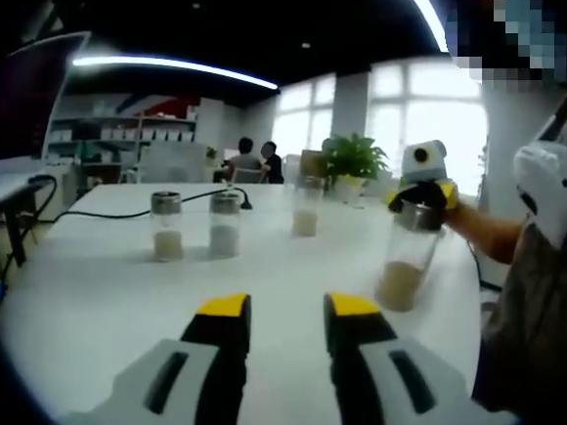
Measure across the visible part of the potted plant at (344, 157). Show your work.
Real size: about 30.6 cm
Edge pixels: (328, 141), (367, 180)
Size in pixels = sqrt((367 - 328)^2 + (180 - 141)^2) = 55 px
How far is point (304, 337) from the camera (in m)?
0.159
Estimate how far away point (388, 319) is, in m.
0.182
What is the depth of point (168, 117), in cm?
386.8
